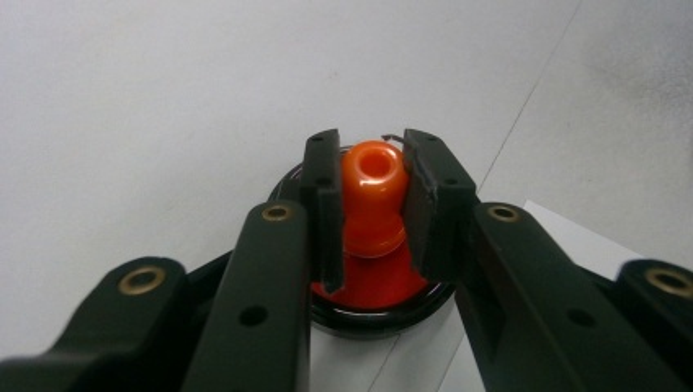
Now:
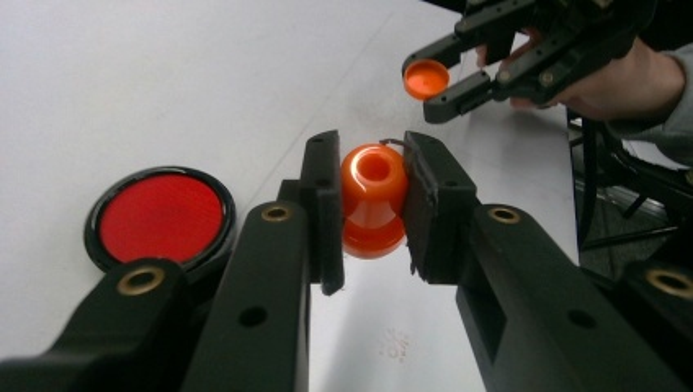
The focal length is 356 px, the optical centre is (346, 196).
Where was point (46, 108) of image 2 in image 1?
[205, 64]
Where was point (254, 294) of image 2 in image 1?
on the gripper
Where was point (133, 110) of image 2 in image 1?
[301, 66]
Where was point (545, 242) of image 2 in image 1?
on the gripper
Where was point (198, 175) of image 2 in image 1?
hidden
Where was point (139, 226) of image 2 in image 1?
hidden
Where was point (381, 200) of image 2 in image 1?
moved
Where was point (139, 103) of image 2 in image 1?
[307, 58]
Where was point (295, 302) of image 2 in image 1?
on the gripper
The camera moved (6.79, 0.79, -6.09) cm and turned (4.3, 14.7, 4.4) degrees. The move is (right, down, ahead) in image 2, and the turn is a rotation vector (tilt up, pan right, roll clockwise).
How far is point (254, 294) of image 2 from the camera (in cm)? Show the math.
Match in image 1: it moves with the camera, so can't triangulate
Estimated depth ≈ 5.2 cm
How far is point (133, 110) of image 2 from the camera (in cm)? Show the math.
Match in image 1: (301, 66)
Lens distortion: small
Without the rotation = (301, 66) rotated by (-4.3, -14.7, -4.4) degrees = (196, 95)
Parallax in x = 196 - 133 = 63 px
Pixels from centre = 196 - 346 = -150 px
Depth = (focal length · move right - pixels from centre · move ahead) / parallax = (356 · 6.79 - (-150) · (-6.09)) / 63 = (2417.24 - 913.5) / 63 = 1503.74 / 63 = 23.9 cm
